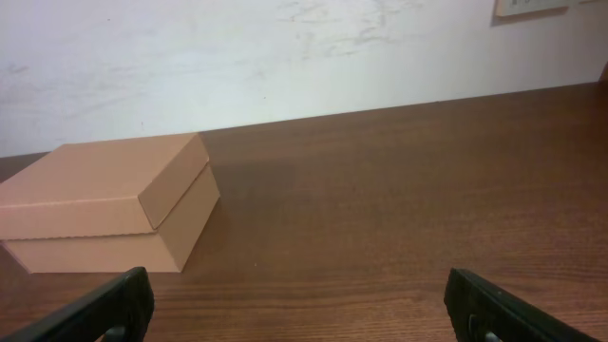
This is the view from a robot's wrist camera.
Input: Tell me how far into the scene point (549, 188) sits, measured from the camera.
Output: Somewhere near 357 mm.
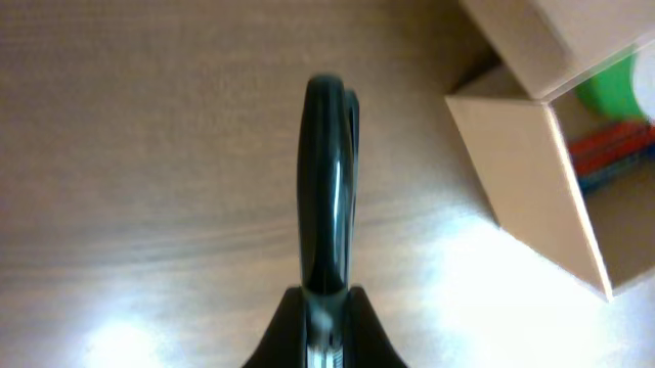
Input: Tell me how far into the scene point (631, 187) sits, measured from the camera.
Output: Somewhere near 264 mm.
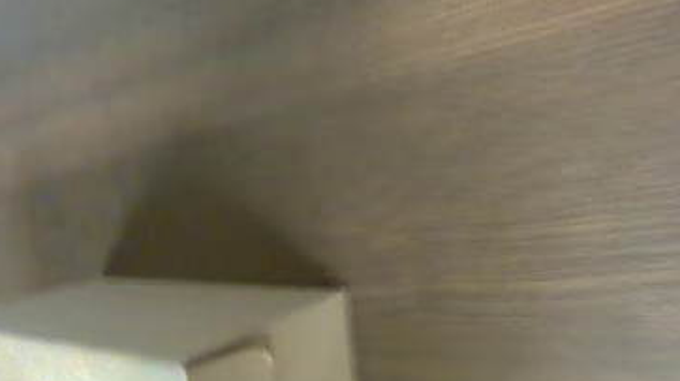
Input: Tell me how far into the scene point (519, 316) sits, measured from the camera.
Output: Somewhere near 235 mm.
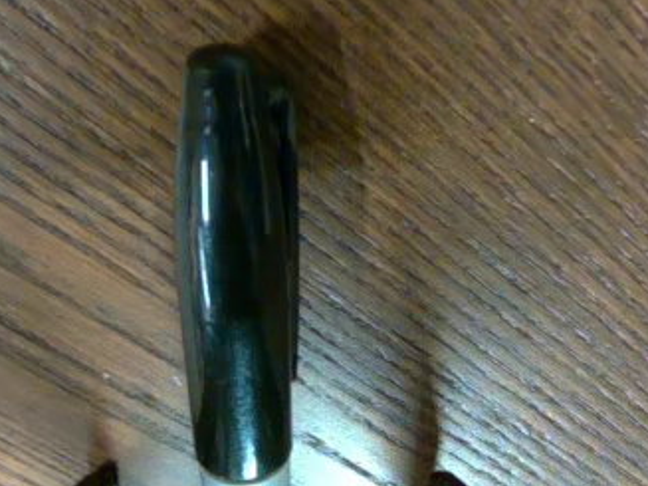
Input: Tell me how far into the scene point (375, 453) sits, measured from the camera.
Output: Somewhere near 95 mm.
